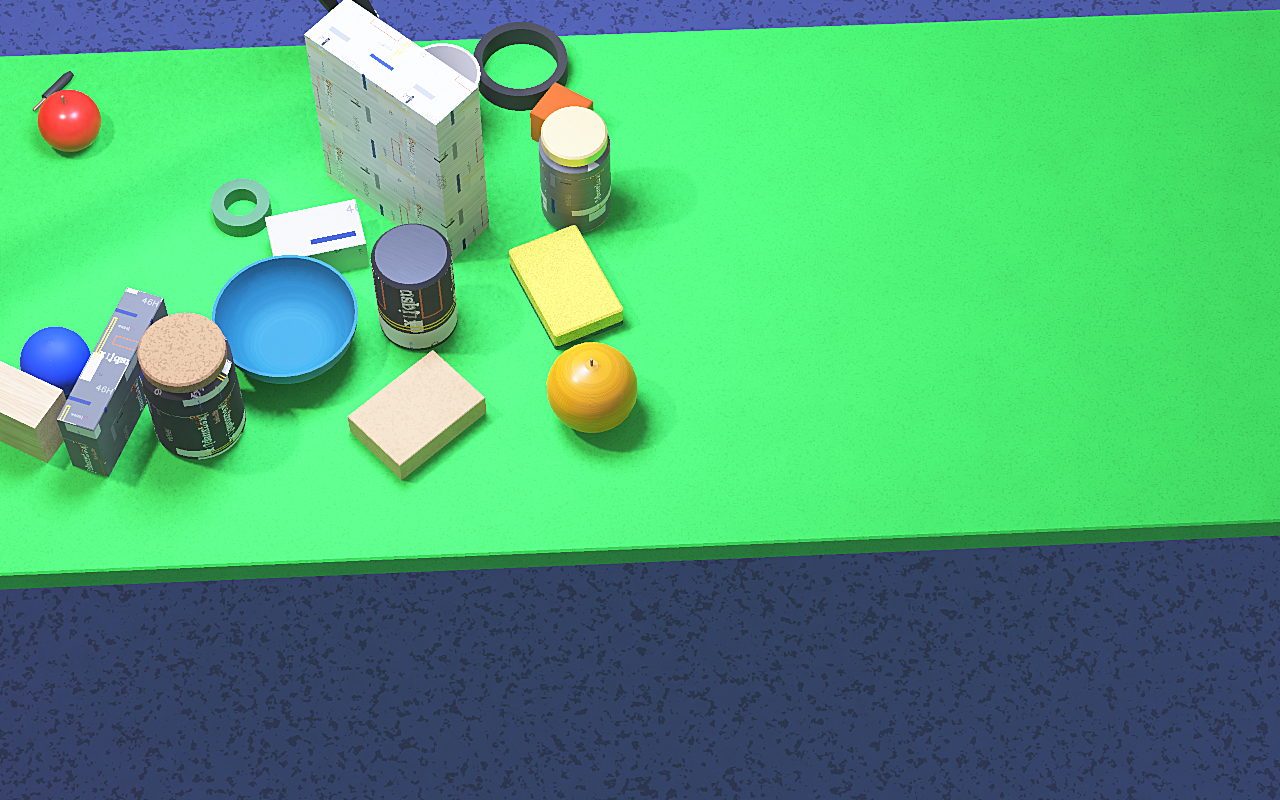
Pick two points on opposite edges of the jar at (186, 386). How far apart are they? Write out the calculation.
Real size ≈ 8.2 cm
Edge pixels: (145, 397), (236, 374)
Size in pixels = √((236 − 145)² + (397 − 374)²) = 94 px
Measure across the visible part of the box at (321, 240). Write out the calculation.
Real size ≈ 8.7 cm
Edge pixels: (272, 250), (362, 232)
Size in pixels = √((362 − 272)² + (250 − 232)²) = 92 px
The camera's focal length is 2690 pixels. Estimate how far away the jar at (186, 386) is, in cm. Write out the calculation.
Distance = focal length × real size ÷ size in pixels = 2690 × 8.2 ÷ 94 = 234.7 cm
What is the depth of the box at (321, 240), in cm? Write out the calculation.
Distance = focal length × real size ÷ size in pixels = 2690 × 8.7 ÷ 92 = 254.4 cm
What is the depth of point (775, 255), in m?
2.586
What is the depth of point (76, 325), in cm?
254.2
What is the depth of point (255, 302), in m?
2.536
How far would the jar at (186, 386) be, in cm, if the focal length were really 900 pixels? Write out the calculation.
Distance = focal length × real size ÷ size in pixels = 900 × 8.2 ÷ 94 = 78.5 cm
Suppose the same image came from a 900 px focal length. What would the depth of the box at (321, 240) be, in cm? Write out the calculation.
Distance = focal length × real size ÷ size in pixels = 900 × 8.7 ÷ 92 = 85.1 cm
